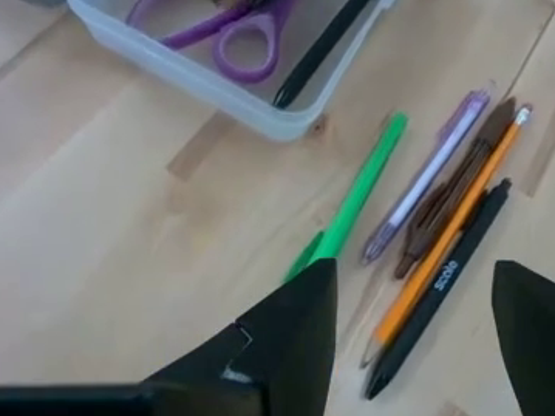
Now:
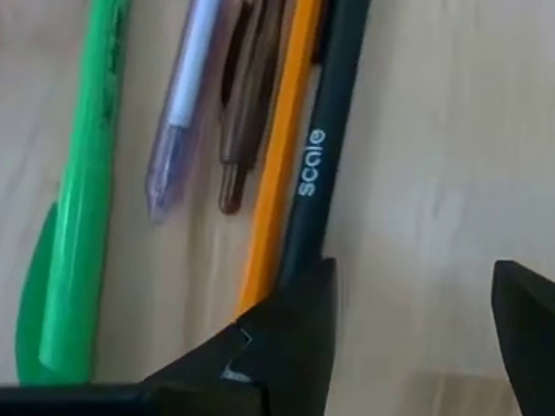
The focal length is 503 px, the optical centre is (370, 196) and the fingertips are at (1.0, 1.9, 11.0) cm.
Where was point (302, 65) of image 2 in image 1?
[462, 229]
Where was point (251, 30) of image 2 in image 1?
[443, 199]
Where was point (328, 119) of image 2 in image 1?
[459, 257]
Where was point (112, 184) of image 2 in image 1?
[350, 235]
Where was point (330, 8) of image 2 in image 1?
[479, 209]
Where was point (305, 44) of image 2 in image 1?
[463, 217]
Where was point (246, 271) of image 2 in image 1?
[388, 311]
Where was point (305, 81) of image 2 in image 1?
[455, 235]
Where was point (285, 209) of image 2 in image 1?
[423, 289]
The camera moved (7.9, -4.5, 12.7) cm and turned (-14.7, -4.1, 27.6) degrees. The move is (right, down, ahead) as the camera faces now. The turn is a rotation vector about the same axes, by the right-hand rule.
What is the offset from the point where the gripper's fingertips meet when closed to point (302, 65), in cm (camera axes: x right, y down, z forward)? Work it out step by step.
In image 1: (462, 229)
Lens distortion: small
With the camera's turn undone = (462, 229) rotated by (14.7, 4.1, -27.6) degrees = (475, 45)
Shift in x = 475 - 302 = 173 px
Pixels from centre = 475 - 370 = 105 px
Depth = (focal length * move right - pixels from centre * move ahead) / shift = (503 * 7.9 - 105 * 12.7) / 173 = (3973.7 - 1333.5) / 173 = 2640.2 / 173 = 15.3 cm
Right of the camera = (x - centre x) * depth / focal length = (302 - 370) * 15.3 / 503 = -2.1 cm
Down from the camera = (y - centre y) * depth / focal length = (65 - 196) * 15.3 / 503 = -4.0 cm
From the fingertips = (right, down, depth) - fingertips = (-2.1, -4.0, 15.3) - (1.0, 1.9, 11.0) = (-3.1, -5.9, 4.3) cm
Would closing now pinch that exact spot? no
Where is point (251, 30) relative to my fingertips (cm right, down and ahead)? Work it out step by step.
In image 1: (443, 199)
Lens distortion: small
With the camera's turn undone = (443, 199) rotated by (14.7, 4.1, -27.6) degrees = (444, 26)
Shift in x = 444 - 251 = 193 px
Pixels from centre = 444 - 370 = 74 px
Depth = (focal length * move right - pixels from centre * move ahead) / shift = (503 * 7.9 - 74 * 12.7) / 193 = (3973.7 - 939.8) / 193 = 3033.9 / 193 = 15.7 cm
Right of the camera = (x - centre x) * depth / focal length = (251 - 370) * 15.7 / 503 = -3.7 cm
Down from the camera = (y - centre y) * depth / focal length = (30 - 196) * 15.7 / 503 = -5.2 cm
From the fingertips = (right, down, depth) - fingertips = (-3.7, -5.2, 15.7) - (1.0, 1.9, 11.0) = (-4.7, -7.1, 4.7) cm
Would closing now pinch that exact spot? no
